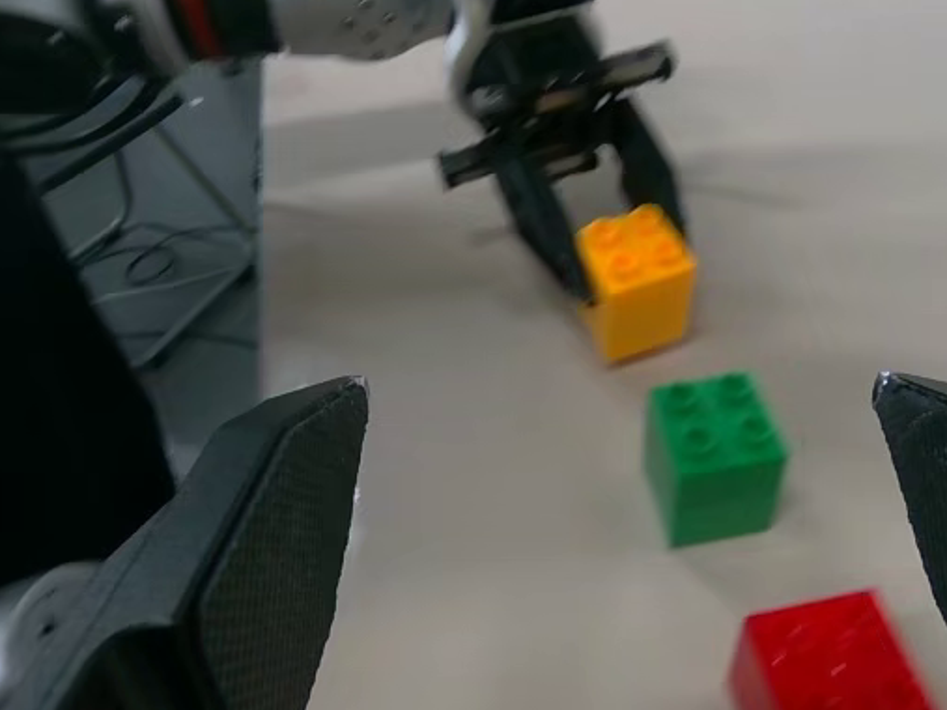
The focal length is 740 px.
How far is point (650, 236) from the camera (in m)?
0.244
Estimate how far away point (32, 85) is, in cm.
25.0
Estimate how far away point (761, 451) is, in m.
0.184
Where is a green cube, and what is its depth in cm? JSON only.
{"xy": [714, 440], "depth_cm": 18.4}
